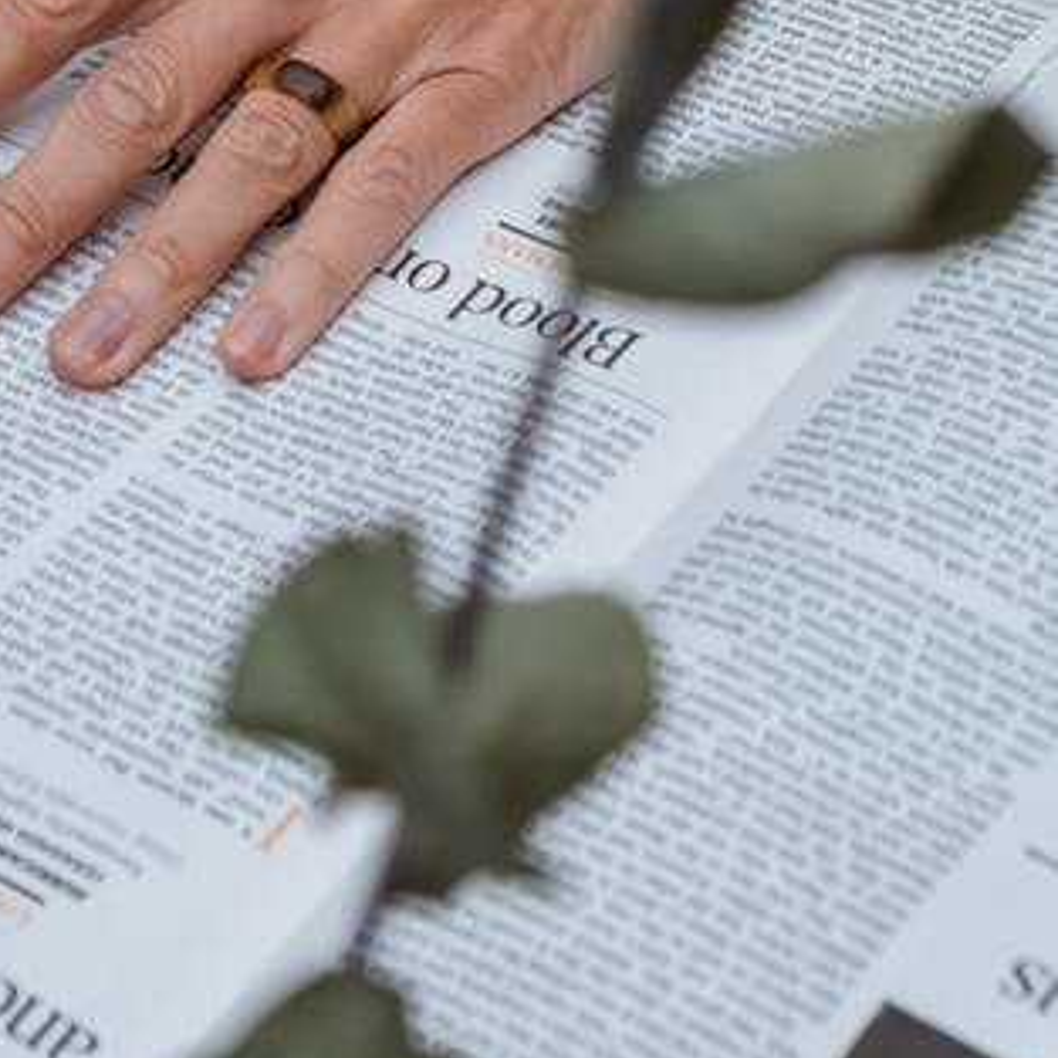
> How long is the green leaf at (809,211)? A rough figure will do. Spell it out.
six centimetres
